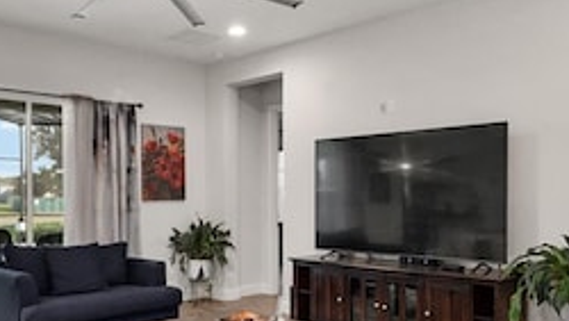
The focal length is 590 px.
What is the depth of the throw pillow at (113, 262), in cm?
491.0
